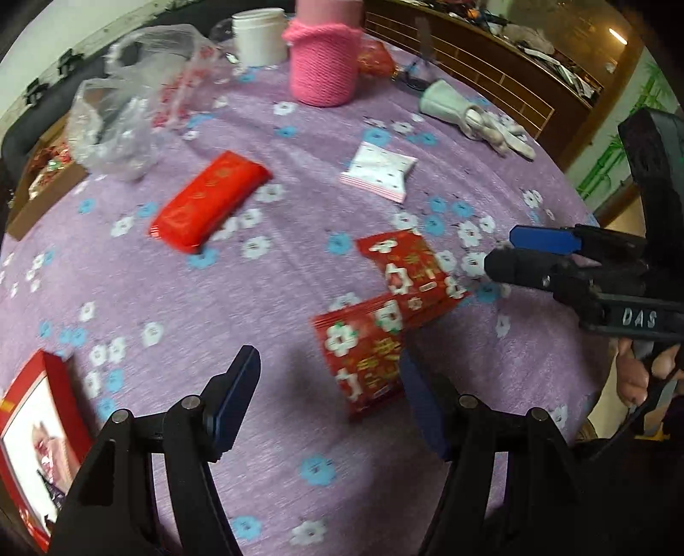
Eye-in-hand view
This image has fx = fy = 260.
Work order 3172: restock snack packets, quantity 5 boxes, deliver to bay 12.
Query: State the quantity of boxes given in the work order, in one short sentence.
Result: The work order gives a quantity of 5 boxes.
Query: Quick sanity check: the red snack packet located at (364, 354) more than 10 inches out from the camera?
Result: No
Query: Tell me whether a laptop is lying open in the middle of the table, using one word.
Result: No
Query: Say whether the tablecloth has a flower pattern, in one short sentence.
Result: Yes, the tablecloth has a pattern of white and blue flowers.
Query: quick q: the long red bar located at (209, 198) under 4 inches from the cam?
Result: No
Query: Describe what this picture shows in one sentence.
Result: A gripper's dark jaws reach over a table with a purple floral cloth, where red packets, a small white packet and other household items are lying, while a person holds another gripper at the right.
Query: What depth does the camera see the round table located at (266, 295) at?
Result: Approximately 7.1 inches
